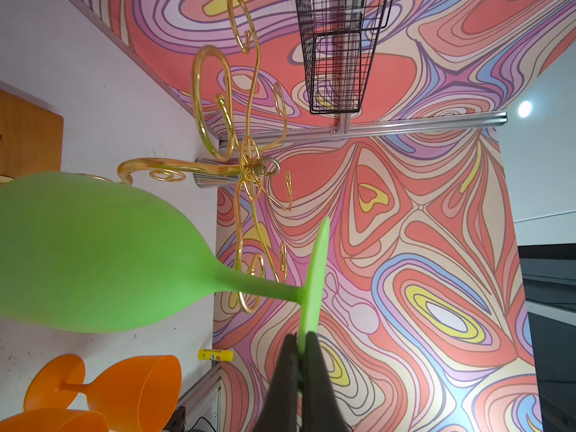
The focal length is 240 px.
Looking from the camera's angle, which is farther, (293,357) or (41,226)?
(41,226)

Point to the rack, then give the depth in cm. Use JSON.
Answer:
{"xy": [250, 168], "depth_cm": 22.9}

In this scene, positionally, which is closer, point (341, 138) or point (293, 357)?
point (293, 357)

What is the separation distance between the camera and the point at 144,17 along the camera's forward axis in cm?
45.2

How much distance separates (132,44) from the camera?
0.505 m

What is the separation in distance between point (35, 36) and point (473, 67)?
2.804ft

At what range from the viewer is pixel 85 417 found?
8.99 inches

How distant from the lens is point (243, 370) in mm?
806

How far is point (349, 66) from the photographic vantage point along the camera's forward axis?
20.83 inches

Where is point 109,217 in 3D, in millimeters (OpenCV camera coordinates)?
(-83, 1, 115)

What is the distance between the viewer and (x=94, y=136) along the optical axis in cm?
41.6

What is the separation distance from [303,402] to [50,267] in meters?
0.121

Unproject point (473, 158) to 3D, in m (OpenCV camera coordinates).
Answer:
(0.594, -0.172, 0.755)

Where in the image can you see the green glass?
(77,251)

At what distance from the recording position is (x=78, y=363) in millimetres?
378

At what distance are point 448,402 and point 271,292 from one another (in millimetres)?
869

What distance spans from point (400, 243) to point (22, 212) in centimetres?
80.7

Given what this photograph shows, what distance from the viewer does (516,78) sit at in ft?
2.009

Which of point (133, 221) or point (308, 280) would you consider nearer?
point (308, 280)
